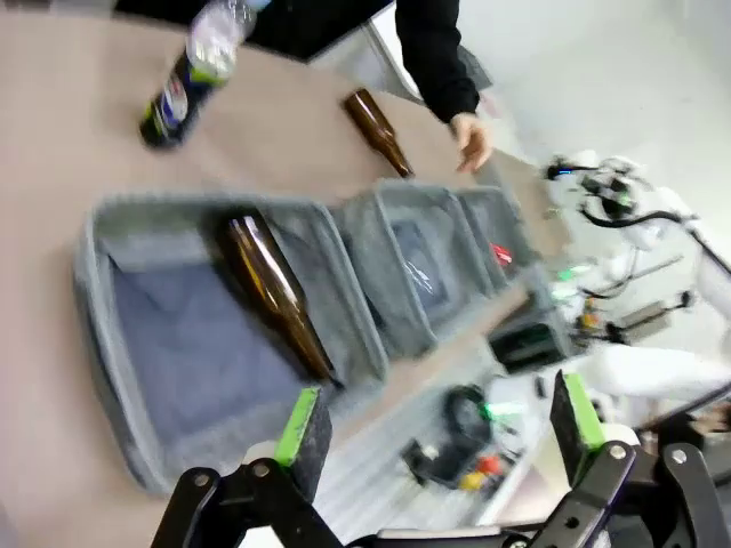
how about pixel (692,94), is it farther than 5 m from the camera
Write 1 for yes and 0 for no.
Answer:
0
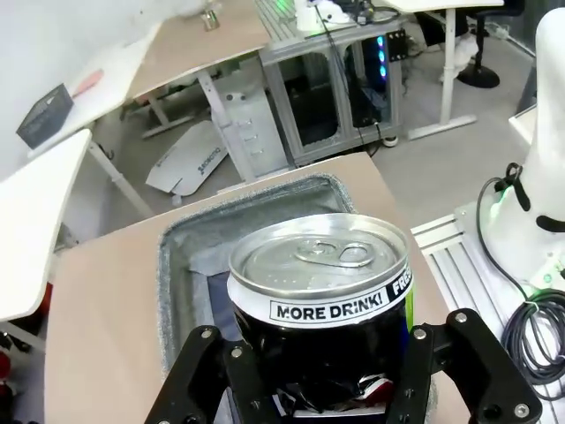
how about pixel (448,130), is it farther than 4 m from the camera
Write 1 for yes and 0 for no.
Answer:
0
